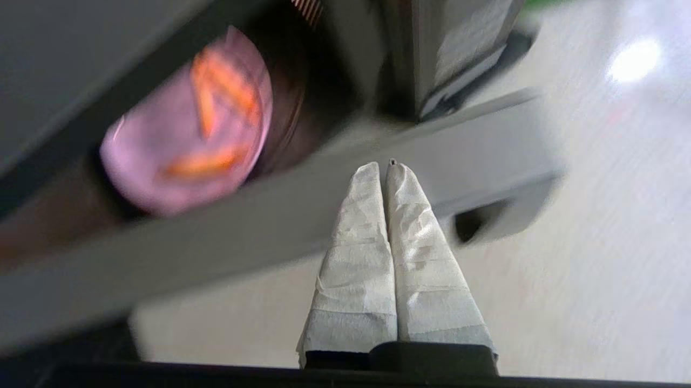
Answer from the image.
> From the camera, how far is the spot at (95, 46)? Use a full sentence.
The spot at (95, 46) appears at a camera distance of 146 millimetres.
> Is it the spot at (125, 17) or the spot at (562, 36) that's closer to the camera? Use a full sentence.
For the spot at (125, 17) versus the spot at (562, 36), closer to the camera is the spot at (125, 17).
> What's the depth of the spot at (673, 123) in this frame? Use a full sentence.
From where the picture was taken, the spot at (673, 123) is about 347 millimetres away.
